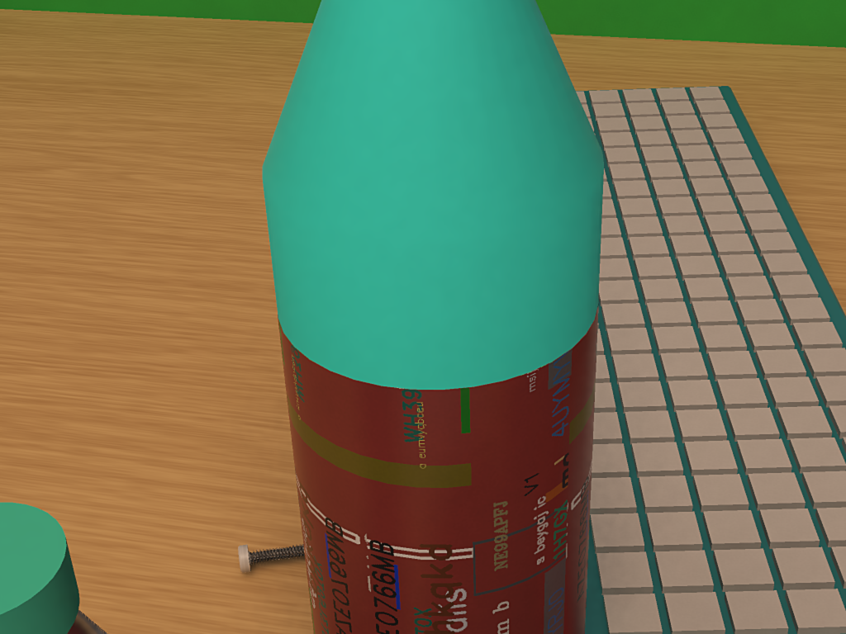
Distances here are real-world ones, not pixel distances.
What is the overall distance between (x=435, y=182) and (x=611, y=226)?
364 millimetres

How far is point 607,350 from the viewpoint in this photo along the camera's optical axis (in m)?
0.532

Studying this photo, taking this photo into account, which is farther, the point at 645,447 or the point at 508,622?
the point at 645,447

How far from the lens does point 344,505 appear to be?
30.8 cm

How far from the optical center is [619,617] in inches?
15.90

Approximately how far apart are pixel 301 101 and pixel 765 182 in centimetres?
42.7

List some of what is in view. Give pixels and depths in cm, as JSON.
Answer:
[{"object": "bolt", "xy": [266, 555], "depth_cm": 45.3}]

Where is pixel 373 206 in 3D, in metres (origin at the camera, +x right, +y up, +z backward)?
(-0.010, 0.022, -0.262)

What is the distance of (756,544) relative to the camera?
1.411 feet

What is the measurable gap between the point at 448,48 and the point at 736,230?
37.7 cm

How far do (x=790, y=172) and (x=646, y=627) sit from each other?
0.365 metres

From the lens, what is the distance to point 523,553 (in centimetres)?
31.2

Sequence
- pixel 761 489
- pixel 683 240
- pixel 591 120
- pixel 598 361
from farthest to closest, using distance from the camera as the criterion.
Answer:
pixel 591 120 → pixel 683 240 → pixel 598 361 → pixel 761 489

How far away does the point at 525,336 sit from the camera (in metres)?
0.279

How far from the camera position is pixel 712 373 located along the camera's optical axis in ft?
1.692

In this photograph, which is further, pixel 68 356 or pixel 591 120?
pixel 591 120

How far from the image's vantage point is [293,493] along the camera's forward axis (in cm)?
49.0

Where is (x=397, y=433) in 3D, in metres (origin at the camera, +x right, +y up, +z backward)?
(-0.006, -0.026, -0.289)
